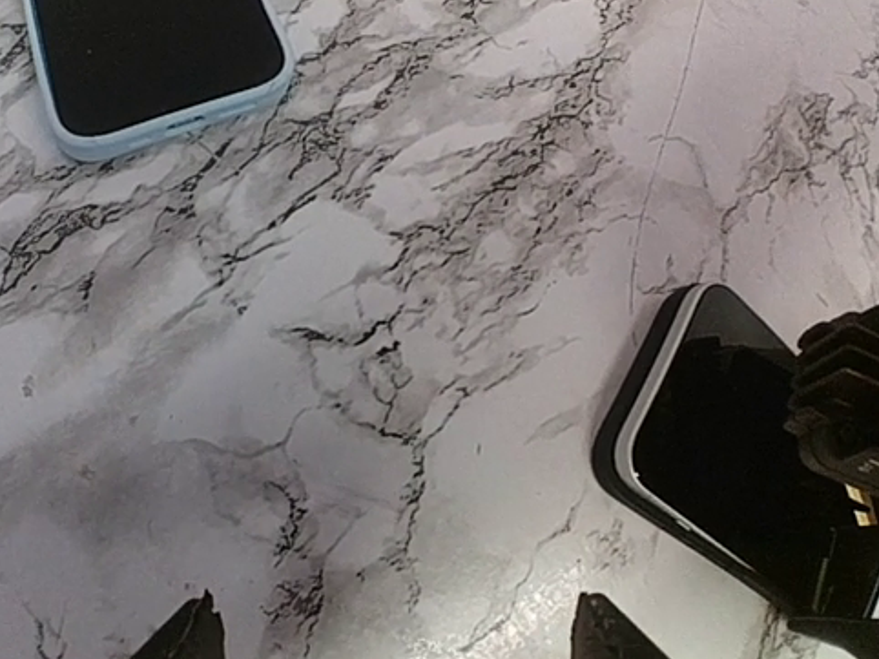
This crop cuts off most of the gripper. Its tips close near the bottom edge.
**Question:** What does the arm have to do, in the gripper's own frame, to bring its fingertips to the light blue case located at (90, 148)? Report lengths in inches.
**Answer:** Left by 3.3 inches, up by 2.5 inches and forward by 3.7 inches

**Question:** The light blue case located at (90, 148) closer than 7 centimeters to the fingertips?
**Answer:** No

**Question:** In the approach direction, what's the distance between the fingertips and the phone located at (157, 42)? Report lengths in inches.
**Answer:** 4.7 inches

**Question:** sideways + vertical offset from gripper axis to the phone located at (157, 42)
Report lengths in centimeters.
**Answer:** Left by 7.1 centimeters and up by 9.2 centimeters

